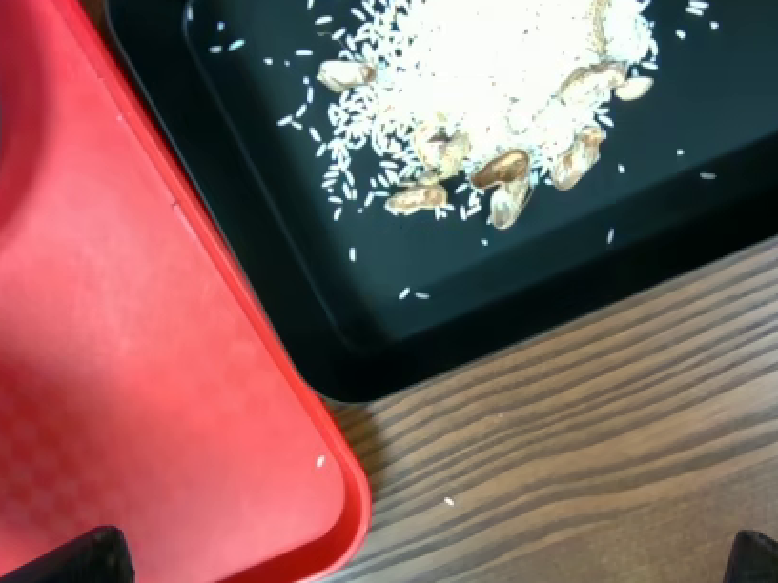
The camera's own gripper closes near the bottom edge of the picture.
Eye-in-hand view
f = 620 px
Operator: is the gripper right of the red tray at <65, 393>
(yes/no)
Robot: yes
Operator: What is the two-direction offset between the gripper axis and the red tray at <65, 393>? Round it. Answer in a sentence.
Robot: In the end effector's frame, pointing the fingers straight at the red tray at <65, 393> calls for a shift of 18 centimetres to the left and 8 centimetres down.
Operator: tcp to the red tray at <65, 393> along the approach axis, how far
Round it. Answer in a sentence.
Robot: Ignoring sideways offset, the red tray at <65, 393> is ahead of the fingertips along the gripper's pointing direction by 19 centimetres.
